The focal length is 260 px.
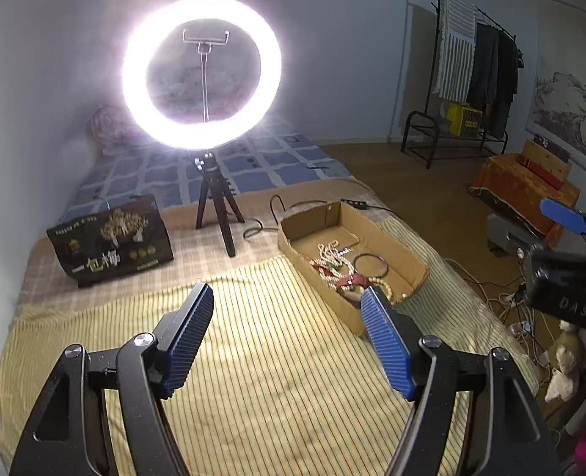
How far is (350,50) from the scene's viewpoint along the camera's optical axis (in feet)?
5.001

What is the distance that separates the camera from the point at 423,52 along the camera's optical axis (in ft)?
5.464

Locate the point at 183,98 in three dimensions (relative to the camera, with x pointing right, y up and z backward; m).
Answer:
(-0.173, 0.219, -0.346)

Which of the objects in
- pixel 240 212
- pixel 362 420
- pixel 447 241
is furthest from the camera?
pixel 447 241

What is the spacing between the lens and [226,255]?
1.692ft

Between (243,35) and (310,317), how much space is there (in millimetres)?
462

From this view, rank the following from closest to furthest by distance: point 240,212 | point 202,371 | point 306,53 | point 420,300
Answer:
point 202,371 < point 420,300 < point 240,212 < point 306,53

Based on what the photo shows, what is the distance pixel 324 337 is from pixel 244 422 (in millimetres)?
177

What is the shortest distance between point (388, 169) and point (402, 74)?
95.8 cm

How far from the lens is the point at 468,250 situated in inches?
41.31

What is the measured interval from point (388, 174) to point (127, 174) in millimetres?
1504

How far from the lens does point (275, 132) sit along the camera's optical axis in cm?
119.2

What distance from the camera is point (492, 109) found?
1752mm

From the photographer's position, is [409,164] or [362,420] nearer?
[362,420]

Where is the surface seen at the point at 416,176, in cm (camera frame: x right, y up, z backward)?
(86.3, 41.3, -163.1)

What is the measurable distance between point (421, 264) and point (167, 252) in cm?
47.8

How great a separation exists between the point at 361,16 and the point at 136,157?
179.4cm

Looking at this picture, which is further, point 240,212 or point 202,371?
point 240,212

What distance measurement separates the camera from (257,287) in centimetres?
45.2

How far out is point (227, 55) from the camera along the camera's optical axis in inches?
12.70

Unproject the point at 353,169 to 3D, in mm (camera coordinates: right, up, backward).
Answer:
(401, 445, -1650)

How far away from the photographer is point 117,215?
38.4cm

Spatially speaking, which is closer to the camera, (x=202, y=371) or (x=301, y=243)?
(x=202, y=371)
